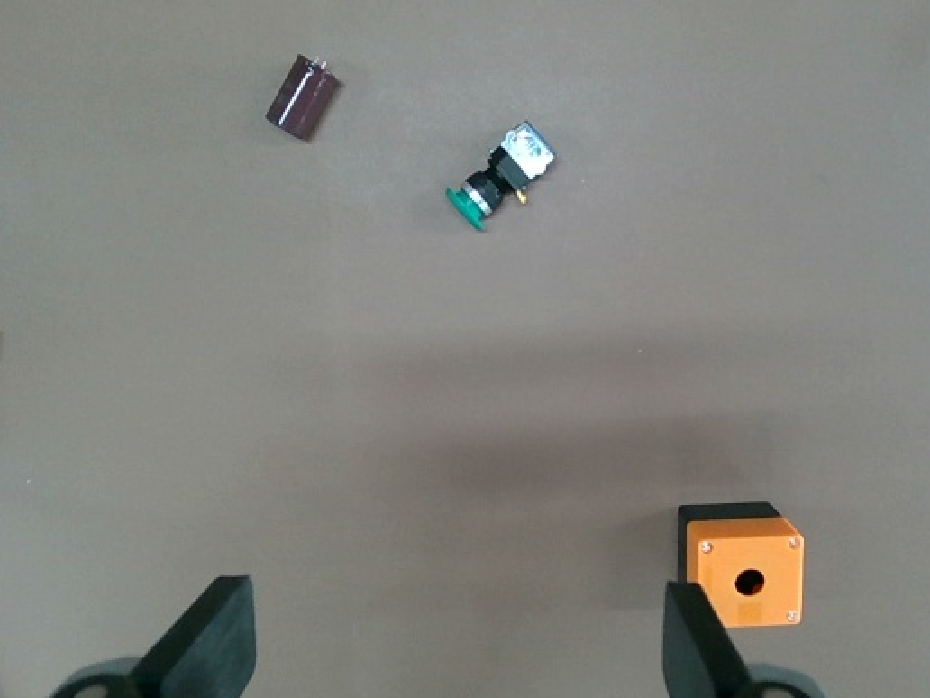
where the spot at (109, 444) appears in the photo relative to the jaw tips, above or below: above
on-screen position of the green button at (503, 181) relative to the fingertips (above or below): above
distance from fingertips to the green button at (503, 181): 377 millimeters
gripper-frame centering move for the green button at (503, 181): right: 9 millimeters / up: 134 millimeters
